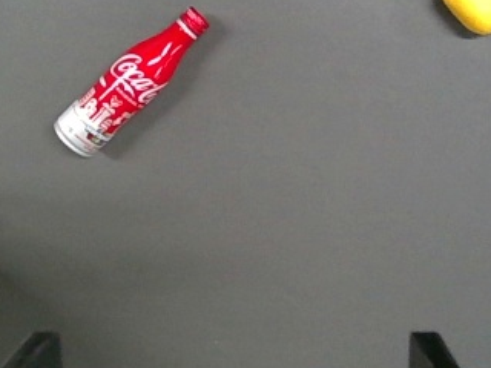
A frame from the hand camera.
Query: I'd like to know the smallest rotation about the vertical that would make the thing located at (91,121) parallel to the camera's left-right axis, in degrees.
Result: 42
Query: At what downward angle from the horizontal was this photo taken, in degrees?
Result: 76
